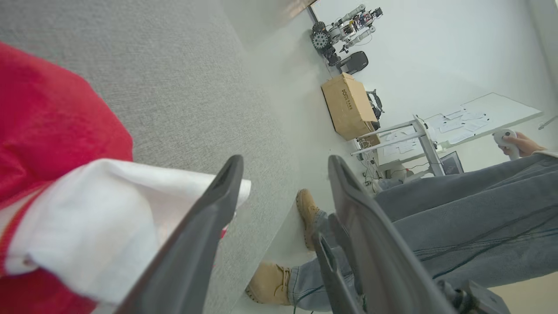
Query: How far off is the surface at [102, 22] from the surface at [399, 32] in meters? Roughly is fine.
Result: 3.9 m
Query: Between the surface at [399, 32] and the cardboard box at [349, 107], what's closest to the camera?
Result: the cardboard box at [349, 107]
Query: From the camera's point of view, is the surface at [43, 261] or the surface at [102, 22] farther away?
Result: the surface at [102, 22]
